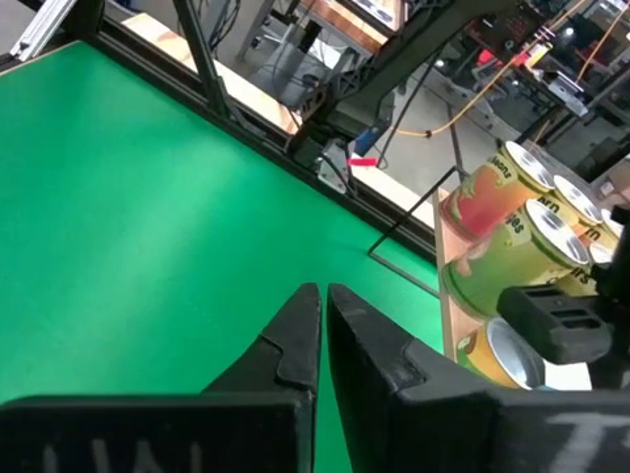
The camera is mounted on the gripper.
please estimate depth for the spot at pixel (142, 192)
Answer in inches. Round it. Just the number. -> 19
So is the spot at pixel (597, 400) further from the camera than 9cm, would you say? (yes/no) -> no
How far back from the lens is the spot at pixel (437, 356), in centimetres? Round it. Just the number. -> 7
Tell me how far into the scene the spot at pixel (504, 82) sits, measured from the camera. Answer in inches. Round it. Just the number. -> 157
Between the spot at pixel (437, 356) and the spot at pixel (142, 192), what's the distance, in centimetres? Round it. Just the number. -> 46
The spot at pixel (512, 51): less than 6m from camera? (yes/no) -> yes
